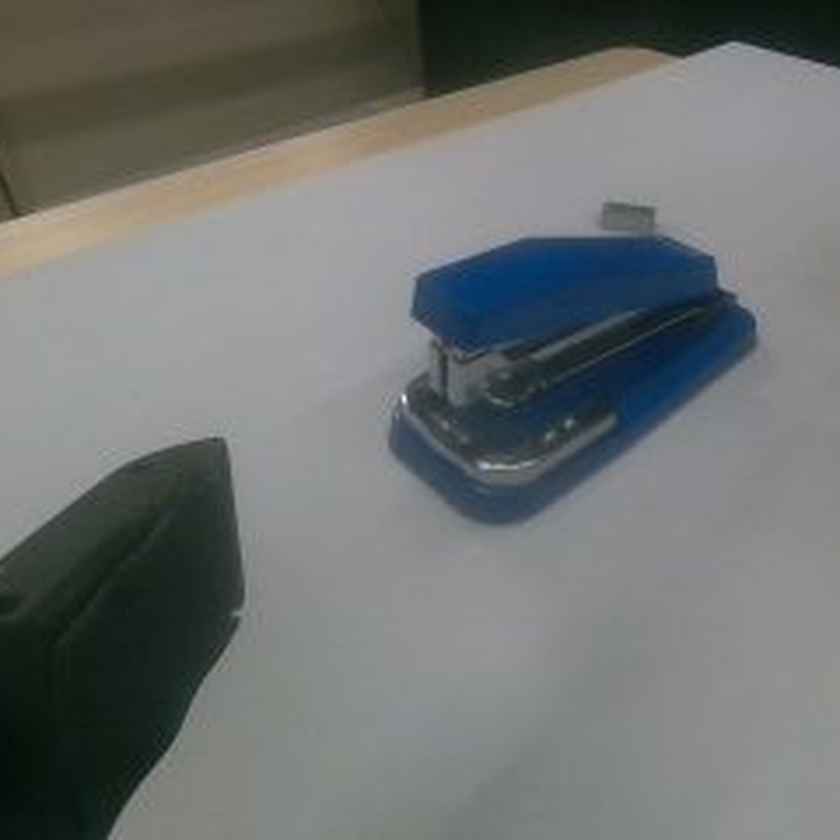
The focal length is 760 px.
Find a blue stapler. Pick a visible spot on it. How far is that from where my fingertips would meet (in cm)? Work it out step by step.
Where the fingertips would meet: pixel (569, 471), depth: about 11.4 cm
Blue stapler: pixel (582, 327), depth: about 22.2 cm
Ahead = object depth - fingertip depth = 22.2 - 11.4 = 10.8 cm
Right of the fingertips: about 1.3 cm
Down from the fingertips: about -3.5 cm
Distance = sqrt(ahead^2 + right^2 + down^2) = sqrt(10.8^2 + 1.3^2 + (-3.5)^2) = 11.4 cm
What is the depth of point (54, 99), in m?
1.25
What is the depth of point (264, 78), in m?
1.49
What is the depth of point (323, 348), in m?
0.28
